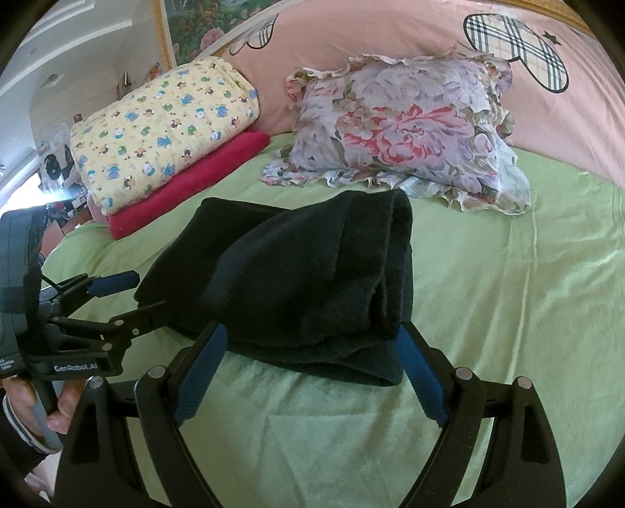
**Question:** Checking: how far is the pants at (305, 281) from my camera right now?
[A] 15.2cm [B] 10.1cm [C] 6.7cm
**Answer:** A

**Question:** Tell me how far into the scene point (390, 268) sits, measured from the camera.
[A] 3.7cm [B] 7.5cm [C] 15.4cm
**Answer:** C

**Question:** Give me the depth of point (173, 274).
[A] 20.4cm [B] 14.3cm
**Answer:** A

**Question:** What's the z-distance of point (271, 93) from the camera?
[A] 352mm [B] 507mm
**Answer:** B

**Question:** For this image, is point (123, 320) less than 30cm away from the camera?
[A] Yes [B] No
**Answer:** A

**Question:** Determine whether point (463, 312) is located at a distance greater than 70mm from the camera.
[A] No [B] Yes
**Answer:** B

